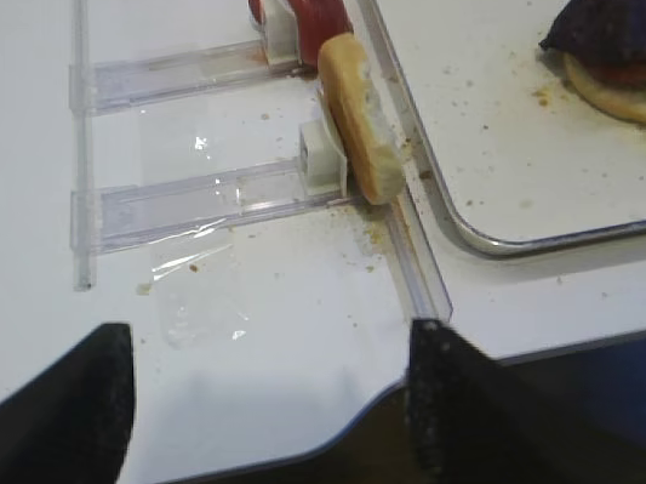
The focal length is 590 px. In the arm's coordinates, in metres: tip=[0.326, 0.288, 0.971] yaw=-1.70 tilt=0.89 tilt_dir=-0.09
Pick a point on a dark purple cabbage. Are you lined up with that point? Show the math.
Dark purple cabbage: at (602, 28)
Spot straight below the gripper: (286, 476)
Error right in the image ≈ 0.177 m
Error up in the image ≈ 0.216 m
Image right, in the arm's axes = (cos(yaw), sin(yaw)) = (cos(-1.70), sin(-1.70)) = (-0.129, -0.992)
Image up, in the arm's axes = (-sin(yaw), cos(yaw)) = (0.992, -0.129)
Move = error right × image right + error up × image up = 0.177 × (-0.129, -0.992) + 0.216 × (0.992, -0.129) = (0.191, -0.203) m
New position = tip + move = (0.326, 0.288) + (0.191, -0.203) = (0.517, 0.085) m
Length of the move = √(0.191² + (-0.203)²) = 0.279 m
Lined up (within 0.02 m)? 0.279 ≥ 0.02, so no
